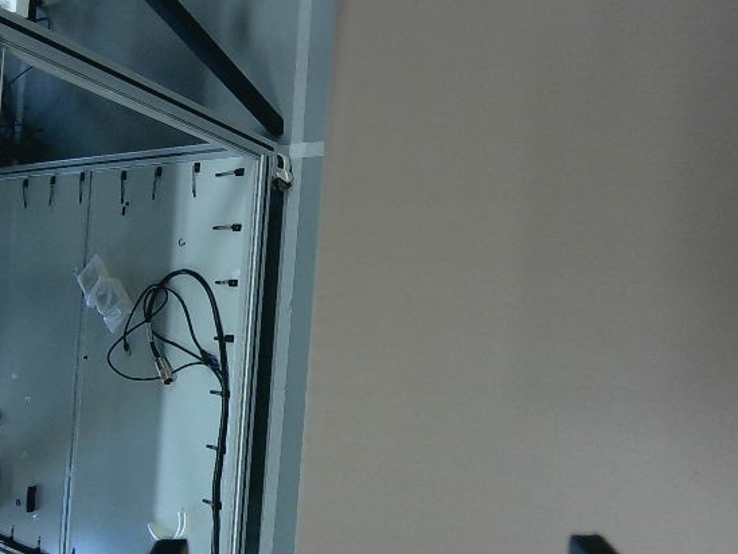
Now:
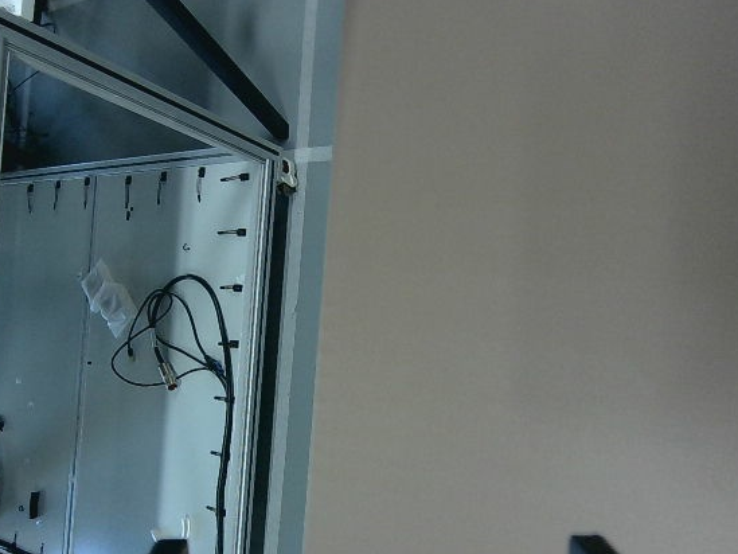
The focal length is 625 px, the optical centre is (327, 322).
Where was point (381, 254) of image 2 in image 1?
[372, 250]
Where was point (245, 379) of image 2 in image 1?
[240, 373]
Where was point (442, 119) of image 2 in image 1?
[432, 116]
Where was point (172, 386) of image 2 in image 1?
[168, 380]
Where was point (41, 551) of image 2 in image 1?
[38, 545]
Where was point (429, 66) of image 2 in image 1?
[419, 64]
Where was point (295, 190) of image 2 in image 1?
[289, 185]
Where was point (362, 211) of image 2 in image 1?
[353, 207]
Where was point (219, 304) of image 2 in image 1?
[215, 299]
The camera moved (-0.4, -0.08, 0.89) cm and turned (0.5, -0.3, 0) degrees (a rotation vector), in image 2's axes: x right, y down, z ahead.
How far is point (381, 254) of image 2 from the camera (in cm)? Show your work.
In image 1: (372, 250)
Lens distortion: small
Without the rotation = (372, 250) rotated by (-0.5, 0.3, 0) degrees = (375, 255)
Shift in x = 375 - 381 = -6 px, too small to triangulate
Depth by eye ~ 49.7 cm
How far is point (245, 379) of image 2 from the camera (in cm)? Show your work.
In image 1: (240, 373)
Lens distortion: small
Without the rotation = (240, 373) rotated by (-0.5, 0.3, 0) degrees = (243, 378)
Shift in x = 243 - 245 = -2 px, too small to triangulate
Depth by eye ~ 109.3 cm
